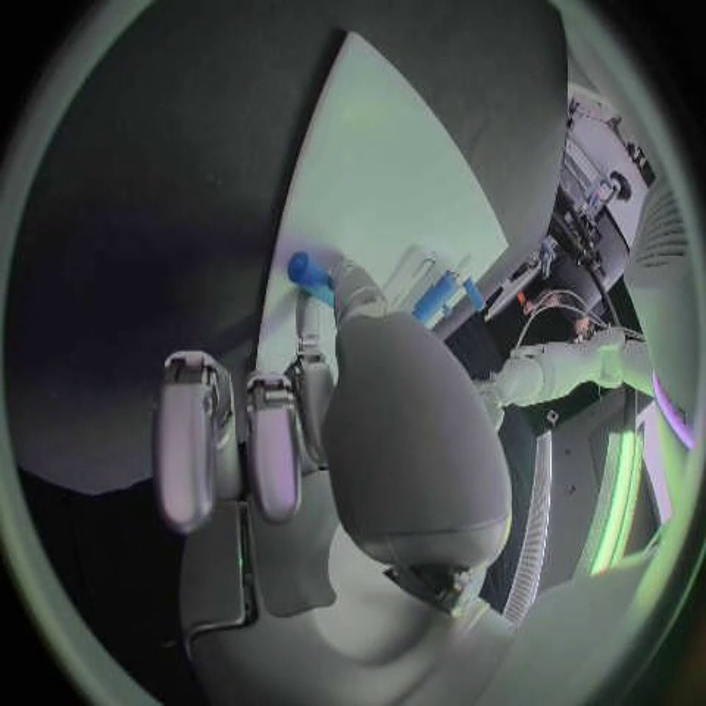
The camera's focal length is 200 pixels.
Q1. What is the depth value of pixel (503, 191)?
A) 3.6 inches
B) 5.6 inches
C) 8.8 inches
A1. B

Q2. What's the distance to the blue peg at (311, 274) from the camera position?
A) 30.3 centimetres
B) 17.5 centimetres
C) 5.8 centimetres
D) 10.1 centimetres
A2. D

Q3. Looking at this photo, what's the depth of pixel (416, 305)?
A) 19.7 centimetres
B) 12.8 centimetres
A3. A

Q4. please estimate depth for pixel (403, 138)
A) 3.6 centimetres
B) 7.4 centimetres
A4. B

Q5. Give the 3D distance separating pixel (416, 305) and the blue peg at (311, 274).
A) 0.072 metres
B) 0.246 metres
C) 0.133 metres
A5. C

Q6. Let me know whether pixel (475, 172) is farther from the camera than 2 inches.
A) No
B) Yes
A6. B

